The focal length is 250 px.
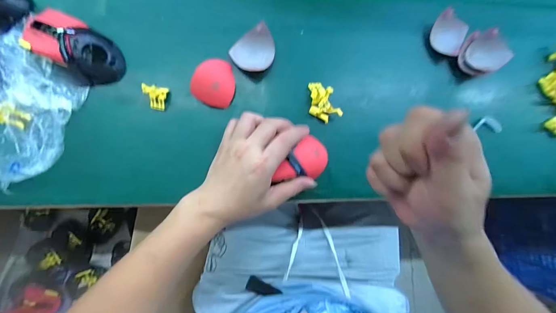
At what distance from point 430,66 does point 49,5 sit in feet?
1.795

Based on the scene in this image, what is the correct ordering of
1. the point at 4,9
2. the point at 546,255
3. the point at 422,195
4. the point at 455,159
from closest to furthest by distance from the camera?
1. the point at 455,159
2. the point at 422,195
3. the point at 4,9
4. the point at 546,255

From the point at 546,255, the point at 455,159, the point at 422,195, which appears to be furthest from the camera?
the point at 546,255

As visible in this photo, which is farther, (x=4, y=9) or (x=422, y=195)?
(x=4, y=9)

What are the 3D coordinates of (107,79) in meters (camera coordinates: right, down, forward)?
(-0.226, -0.102, 0.332)

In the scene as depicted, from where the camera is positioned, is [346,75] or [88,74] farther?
[346,75]

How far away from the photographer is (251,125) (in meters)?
0.305

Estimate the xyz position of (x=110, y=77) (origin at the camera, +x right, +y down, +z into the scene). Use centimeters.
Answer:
(-22.2, -10.5, 33.3)

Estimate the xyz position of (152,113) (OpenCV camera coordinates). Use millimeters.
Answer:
(-172, -59, 342)

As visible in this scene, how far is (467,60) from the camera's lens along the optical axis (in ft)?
1.245

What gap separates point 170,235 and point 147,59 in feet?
0.788

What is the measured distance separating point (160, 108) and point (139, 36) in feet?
0.351

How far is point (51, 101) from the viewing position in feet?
1.037

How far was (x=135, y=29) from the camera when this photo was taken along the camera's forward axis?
34.7cm

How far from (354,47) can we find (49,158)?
1.495 feet

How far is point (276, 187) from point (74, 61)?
289mm

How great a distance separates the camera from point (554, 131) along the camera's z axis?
408mm

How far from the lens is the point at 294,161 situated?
12.27 inches

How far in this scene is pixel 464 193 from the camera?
0.557ft

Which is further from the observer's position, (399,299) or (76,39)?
(399,299)

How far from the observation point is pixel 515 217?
1.010 meters

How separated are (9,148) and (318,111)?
0.394m

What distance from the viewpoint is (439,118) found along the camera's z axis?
15.0cm
